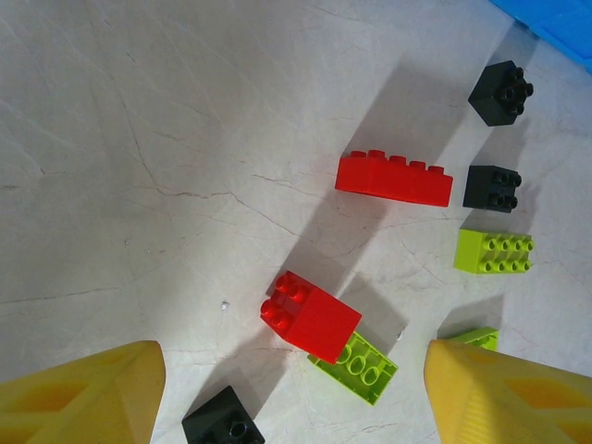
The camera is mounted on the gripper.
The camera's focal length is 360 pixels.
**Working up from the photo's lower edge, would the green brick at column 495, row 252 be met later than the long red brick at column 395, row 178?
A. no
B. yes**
A

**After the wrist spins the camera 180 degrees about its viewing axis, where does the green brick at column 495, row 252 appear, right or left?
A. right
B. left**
B

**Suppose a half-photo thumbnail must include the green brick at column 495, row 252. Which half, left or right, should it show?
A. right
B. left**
A

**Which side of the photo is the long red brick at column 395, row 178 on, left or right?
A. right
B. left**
A

